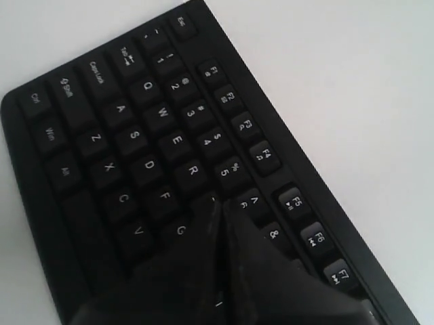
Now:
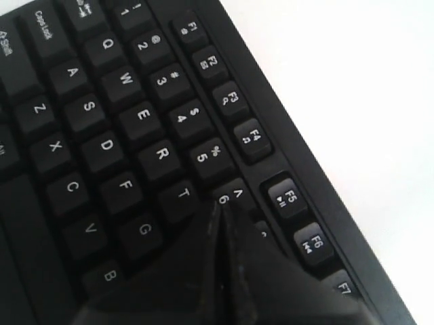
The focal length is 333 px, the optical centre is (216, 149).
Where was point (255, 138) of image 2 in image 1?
[266, 156]
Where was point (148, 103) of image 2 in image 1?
[181, 131]
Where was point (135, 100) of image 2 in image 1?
[170, 129]
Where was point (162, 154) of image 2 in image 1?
[193, 171]
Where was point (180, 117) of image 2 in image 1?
[206, 141]
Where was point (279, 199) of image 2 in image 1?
[288, 204]
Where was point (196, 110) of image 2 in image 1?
[219, 135]
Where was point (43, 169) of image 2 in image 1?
[100, 185]
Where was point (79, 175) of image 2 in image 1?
[129, 189]
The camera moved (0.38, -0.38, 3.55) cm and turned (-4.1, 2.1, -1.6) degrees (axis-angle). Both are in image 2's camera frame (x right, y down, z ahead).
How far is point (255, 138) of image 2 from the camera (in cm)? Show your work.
In image 1: (266, 156)
Lens distortion: small
With the camera's turn undone = (266, 156) rotated by (4.1, -2.1, 1.6) degrees = (254, 133)
Disparity in y = 133 - 138 = -5 px, too small to triangulate
Depth ~ 13.8 cm
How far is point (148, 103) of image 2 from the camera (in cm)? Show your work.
In image 1: (181, 131)
Lens distortion: small
With the camera's turn undone = (181, 131) rotated by (4.1, -2.1, 1.6) degrees = (169, 106)
Disparity in x = 169 - 148 = 21 px
Pixels from centre = 169 - 216 = -47 px
Depth = (focal length * move right - pixels from centre * move ahead) / disparity = (333 * 0.38 - (-47) * 3.55) / 21 = (126.54 - (-166.85)) / 21 = 293.39 / 21 = 14.0 cm
